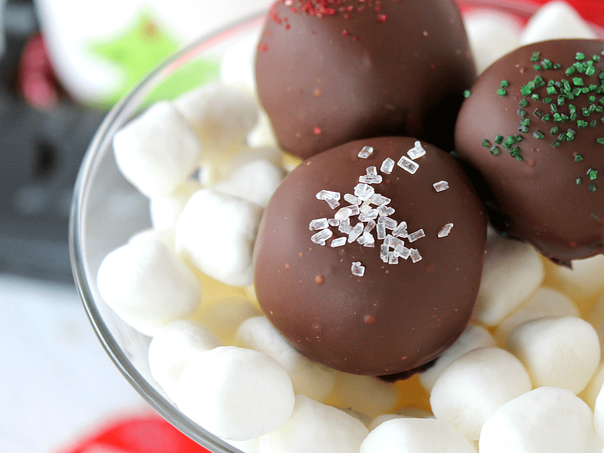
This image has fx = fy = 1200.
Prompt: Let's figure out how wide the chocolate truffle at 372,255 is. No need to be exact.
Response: Approximately 29 mm.

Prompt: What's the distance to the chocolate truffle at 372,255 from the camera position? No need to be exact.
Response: Roughly 137 mm from the viewpoint.

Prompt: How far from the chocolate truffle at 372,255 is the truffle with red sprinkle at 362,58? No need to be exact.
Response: Roughly 27 mm in a straight line.

